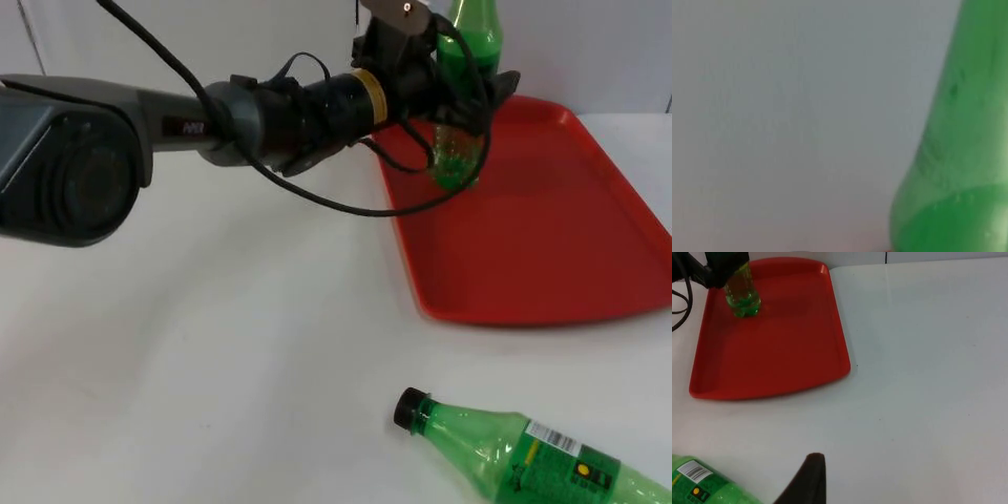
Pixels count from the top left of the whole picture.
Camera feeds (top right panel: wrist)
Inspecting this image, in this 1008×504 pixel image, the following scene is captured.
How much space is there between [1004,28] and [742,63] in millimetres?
230

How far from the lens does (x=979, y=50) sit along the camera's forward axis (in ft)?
1.186

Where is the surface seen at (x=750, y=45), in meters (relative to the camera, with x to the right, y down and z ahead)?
(-0.040, -0.036, 0.216)

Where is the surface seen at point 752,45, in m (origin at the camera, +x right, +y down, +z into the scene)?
(-0.039, -0.036, 0.217)

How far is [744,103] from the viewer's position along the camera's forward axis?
0.219 meters

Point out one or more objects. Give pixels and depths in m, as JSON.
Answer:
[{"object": "grey wall", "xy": [729, 112], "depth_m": 0.214}]

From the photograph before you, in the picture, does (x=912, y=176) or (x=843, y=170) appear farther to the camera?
(x=912, y=176)

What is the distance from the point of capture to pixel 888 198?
12.88 inches

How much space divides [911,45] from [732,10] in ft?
0.461

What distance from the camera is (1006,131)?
35.0 cm

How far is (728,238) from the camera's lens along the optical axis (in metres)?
0.226

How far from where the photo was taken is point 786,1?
0.748 feet

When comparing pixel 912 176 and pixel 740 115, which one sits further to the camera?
pixel 912 176

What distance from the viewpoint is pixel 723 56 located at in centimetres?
20.7

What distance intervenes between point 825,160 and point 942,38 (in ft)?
0.439

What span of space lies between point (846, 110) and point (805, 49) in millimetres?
49

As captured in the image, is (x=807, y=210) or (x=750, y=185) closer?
(x=750, y=185)

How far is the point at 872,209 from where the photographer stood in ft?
1.033
